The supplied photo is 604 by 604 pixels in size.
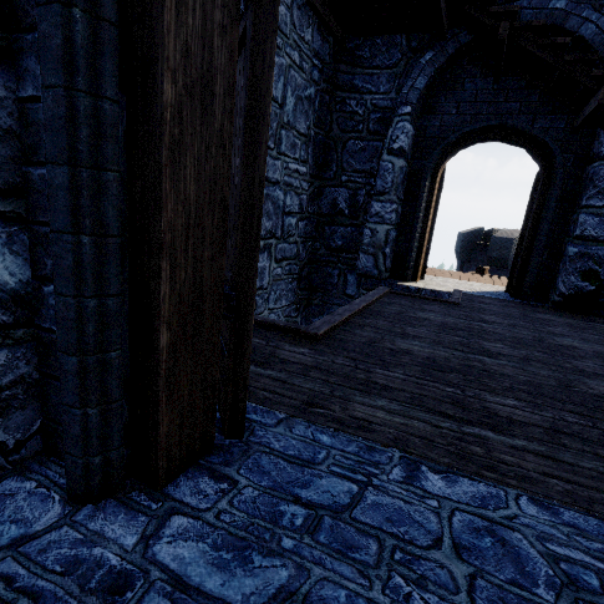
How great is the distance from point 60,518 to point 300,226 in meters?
6.82

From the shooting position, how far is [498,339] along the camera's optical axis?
4.26 meters

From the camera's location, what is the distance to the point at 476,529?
1.45 m

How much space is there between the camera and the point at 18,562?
3.49ft

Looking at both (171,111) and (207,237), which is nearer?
(171,111)

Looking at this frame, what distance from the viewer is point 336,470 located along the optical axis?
1.70 m

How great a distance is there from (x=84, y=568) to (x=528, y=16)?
8.29 m

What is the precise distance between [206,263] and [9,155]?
27.6 inches

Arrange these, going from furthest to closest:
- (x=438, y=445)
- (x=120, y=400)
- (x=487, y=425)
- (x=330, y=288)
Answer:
(x=330, y=288), (x=487, y=425), (x=438, y=445), (x=120, y=400)

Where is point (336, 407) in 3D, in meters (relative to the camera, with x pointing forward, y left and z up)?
(2.26, -0.19, -0.62)

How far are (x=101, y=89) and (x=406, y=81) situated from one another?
23.8ft

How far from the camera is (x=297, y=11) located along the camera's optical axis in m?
6.14

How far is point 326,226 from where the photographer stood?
26.6 ft

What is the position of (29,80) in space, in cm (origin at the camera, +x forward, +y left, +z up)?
(125, 85, 68)

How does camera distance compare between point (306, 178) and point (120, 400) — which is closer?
point (120, 400)

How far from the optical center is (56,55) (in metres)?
1.02

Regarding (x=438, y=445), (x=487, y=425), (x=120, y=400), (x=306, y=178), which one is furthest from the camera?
(x=306, y=178)

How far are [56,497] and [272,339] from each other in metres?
2.15

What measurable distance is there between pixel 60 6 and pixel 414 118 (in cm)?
723

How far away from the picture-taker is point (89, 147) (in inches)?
43.3

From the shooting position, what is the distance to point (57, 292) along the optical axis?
116 centimetres

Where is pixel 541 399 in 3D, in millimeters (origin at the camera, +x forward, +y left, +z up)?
(2759, -1632, -678)

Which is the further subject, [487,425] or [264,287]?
[264,287]
